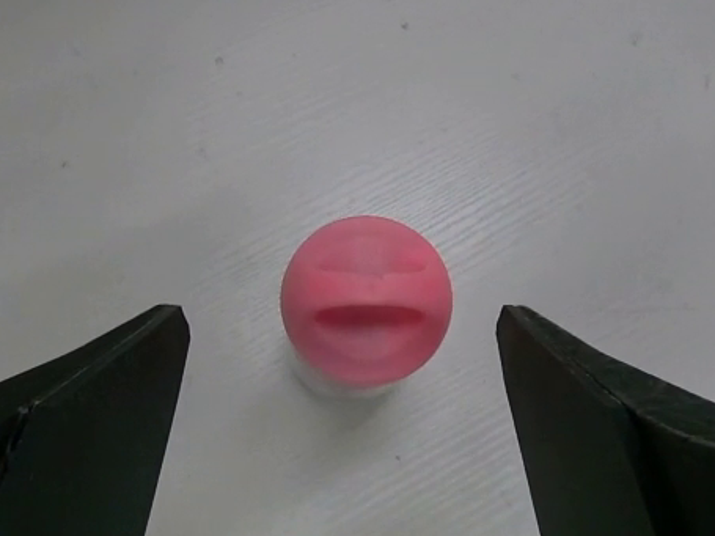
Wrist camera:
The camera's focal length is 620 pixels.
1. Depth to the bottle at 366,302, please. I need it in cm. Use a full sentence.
Relative to the camera, the bottle at 366,302 sits at a depth of 13.9 centimeters.
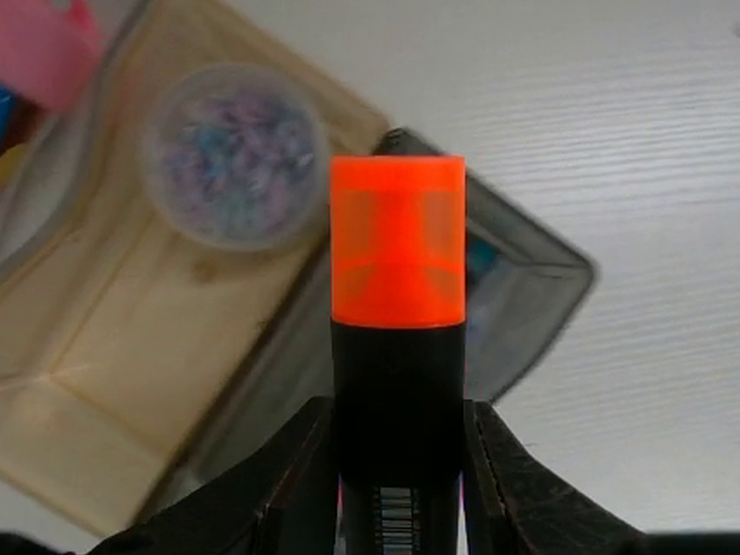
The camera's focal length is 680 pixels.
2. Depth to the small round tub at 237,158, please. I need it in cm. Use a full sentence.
Relative to the camera, the small round tub at 237,158 sits at a depth of 22.2 centimeters.
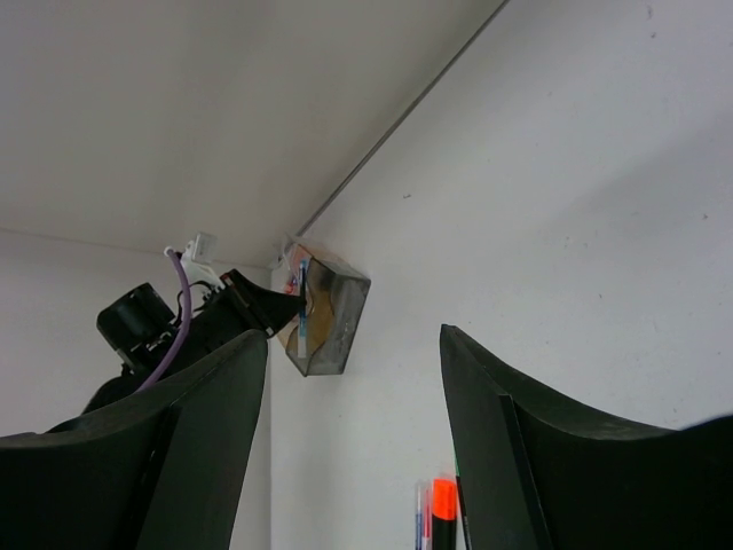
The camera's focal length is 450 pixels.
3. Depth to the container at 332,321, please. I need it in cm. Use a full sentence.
Relative to the camera, the container at 332,321 sits at a depth of 65.8 centimeters.
